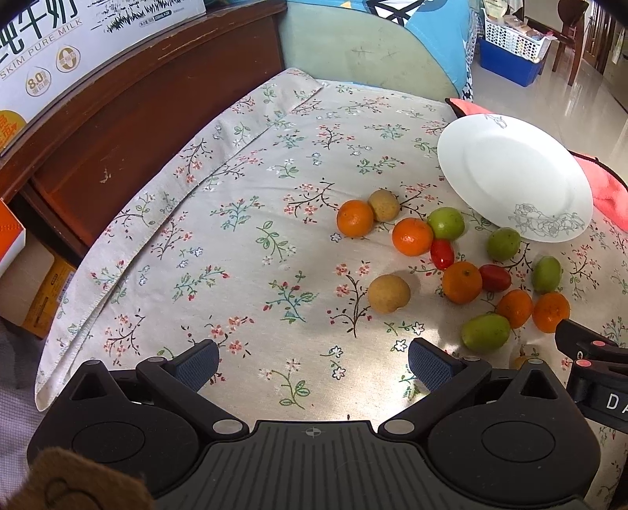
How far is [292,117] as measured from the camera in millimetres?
387

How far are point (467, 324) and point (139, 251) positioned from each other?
1.039 ft

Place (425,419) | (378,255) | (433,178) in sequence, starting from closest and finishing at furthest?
1. (425,419)
2. (378,255)
3. (433,178)

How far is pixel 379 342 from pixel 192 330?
14.6 cm

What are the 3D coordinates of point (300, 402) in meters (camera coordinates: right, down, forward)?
(-0.009, 0.089, 0.185)

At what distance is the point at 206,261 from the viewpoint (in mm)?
255

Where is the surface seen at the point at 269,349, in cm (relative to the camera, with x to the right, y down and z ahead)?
(-3.3, 5.7, 20.7)

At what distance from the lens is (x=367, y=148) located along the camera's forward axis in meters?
0.321

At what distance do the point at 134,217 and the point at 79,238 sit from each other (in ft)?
0.228

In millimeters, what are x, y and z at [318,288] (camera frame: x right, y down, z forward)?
(3, 13, 229)

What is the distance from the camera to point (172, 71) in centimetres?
24.8

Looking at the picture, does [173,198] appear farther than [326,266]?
Yes

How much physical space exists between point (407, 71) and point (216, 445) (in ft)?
1.674

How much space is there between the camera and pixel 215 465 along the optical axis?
0.155 ft

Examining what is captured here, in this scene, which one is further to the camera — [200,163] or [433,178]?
[200,163]

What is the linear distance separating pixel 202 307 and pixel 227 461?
0.644ft

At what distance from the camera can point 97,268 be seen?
0.786 ft

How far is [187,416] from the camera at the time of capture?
0.065 m

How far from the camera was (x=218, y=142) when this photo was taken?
1.066ft

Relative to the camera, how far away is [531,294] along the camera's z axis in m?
0.202

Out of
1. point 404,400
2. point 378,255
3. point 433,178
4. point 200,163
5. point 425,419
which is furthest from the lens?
point 200,163

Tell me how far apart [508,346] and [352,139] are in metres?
0.283

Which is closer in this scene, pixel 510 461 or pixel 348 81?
pixel 510 461
